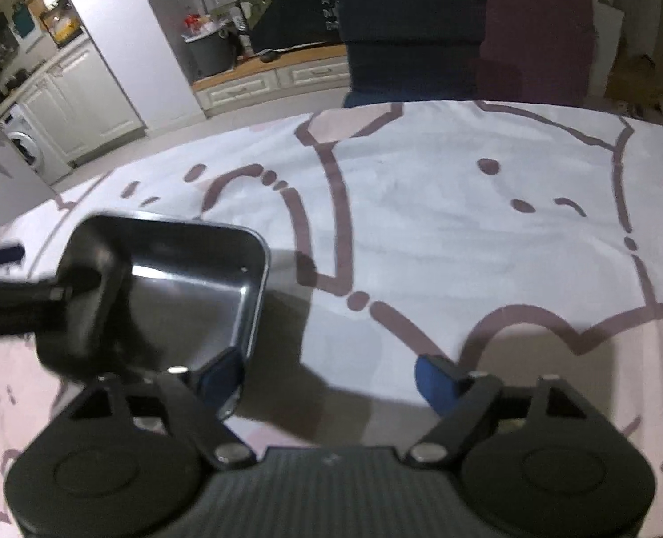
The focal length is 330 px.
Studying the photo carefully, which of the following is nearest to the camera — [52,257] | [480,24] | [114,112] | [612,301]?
[612,301]

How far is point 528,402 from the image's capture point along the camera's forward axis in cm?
7.4

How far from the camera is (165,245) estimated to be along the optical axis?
0.180 metres

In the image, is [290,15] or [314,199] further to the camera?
[290,15]

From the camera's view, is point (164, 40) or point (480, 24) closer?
point (480, 24)

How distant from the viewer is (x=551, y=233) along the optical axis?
19.0cm

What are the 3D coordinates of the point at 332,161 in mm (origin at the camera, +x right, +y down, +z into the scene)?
(1, -87, 256)

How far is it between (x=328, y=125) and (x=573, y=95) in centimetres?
193.3

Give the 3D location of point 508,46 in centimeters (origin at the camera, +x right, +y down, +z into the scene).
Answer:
(83.2, -106.0, 113.1)

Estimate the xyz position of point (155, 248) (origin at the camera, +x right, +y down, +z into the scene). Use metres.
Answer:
(-0.108, -0.013, 0.184)

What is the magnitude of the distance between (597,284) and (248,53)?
201.7 cm

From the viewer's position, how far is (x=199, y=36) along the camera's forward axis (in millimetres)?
1347

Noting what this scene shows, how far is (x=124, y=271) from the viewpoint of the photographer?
198mm

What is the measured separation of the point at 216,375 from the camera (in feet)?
0.359

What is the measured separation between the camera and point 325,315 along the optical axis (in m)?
0.191

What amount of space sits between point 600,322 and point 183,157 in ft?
1.257

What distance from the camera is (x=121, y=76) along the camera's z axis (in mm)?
1423

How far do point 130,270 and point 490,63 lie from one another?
168.0 centimetres

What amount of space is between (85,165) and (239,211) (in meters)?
2.699

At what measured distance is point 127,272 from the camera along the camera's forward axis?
0.199 metres

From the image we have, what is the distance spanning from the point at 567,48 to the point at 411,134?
68.66 inches

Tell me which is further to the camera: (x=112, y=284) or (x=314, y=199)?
(x=314, y=199)

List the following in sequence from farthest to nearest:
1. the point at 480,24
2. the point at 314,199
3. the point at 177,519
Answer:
1. the point at 480,24
2. the point at 314,199
3. the point at 177,519
